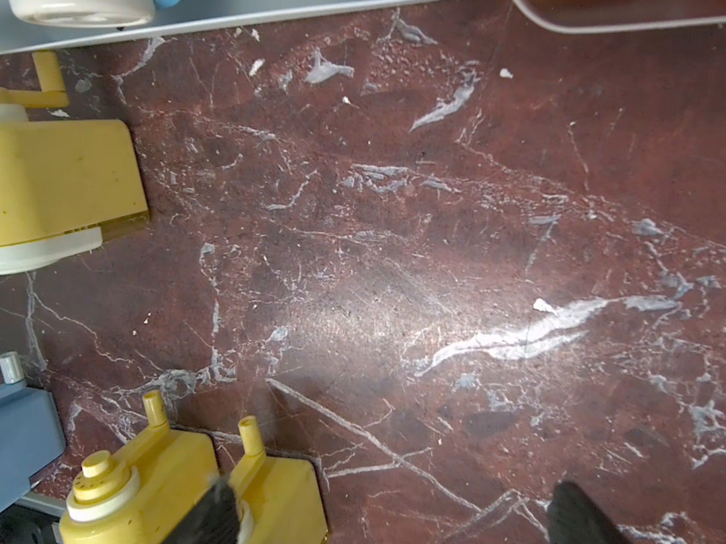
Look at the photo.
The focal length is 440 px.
Is the surface at column 644, row 309 out past 10 centimeters from the camera? True or false?

true

Where along the depth axis is the surface at column 277, row 116, counting from the camera (centimetres)?

about 23.0 centimeters

Is the surface at column 490, row 67 at a shallower depth than the surface at column 485, row 300? True or false?

true

Is the surface at column 424, row 274 more than 9.2 centimeters from where the picture was taken? True or false?

true

What is the true 3D distance from the surface at column 490, row 67 to the surface at column 680, row 127 (centimetres)?

about 7.9 centimeters

I want to know how far the surface at column 480, row 228 is from the camera. Give it in centimetres.

about 20.9 centimeters

What's the camera depth reading for the surface at column 680, row 127 (centimetres)?

about 16.7 centimeters

